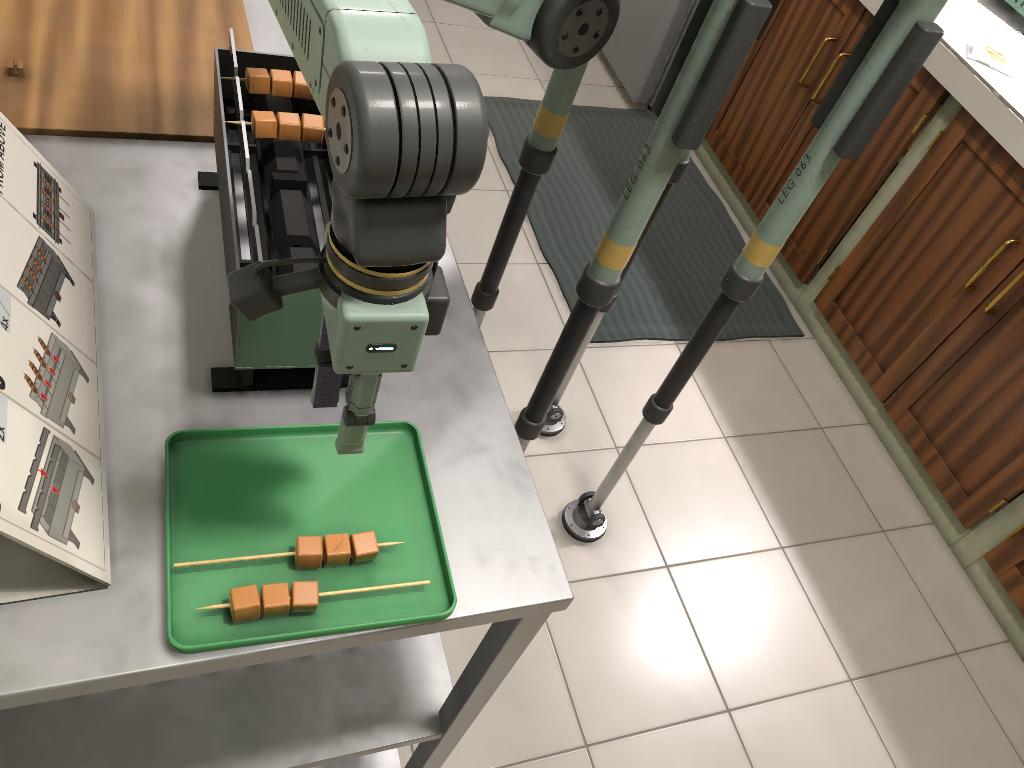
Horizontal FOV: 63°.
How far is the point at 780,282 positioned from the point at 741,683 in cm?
129.5

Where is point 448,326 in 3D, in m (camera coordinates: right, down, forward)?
(-0.068, -0.062, 0.899)

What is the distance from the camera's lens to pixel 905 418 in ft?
6.844

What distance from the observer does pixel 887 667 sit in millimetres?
1749

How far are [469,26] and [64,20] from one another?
216.6cm

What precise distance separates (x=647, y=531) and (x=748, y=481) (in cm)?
32.9

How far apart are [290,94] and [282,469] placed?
373mm

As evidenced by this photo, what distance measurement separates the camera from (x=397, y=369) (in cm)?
52.7

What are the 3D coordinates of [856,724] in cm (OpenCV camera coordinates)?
(67.5, 66.8, 164.4)

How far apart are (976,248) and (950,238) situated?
0.074m

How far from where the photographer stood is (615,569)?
1718 mm

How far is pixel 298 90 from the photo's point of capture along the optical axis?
2.706 feet

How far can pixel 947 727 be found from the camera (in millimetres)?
1696

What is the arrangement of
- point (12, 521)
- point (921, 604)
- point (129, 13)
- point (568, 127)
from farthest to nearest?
point (568, 127), point (921, 604), point (129, 13), point (12, 521)

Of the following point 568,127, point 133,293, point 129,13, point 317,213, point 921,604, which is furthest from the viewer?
point 568,127

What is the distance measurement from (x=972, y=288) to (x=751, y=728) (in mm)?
1085

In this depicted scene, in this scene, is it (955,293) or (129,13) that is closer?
(129,13)

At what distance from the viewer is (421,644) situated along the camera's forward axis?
1055mm

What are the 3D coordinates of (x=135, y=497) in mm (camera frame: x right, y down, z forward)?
(-305, 92, 680)

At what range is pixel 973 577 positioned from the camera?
6.421 feet

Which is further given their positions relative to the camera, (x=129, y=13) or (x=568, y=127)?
(x=568, y=127)

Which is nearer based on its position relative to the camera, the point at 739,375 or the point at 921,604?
the point at 921,604

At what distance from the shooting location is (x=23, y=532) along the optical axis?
0.553 meters
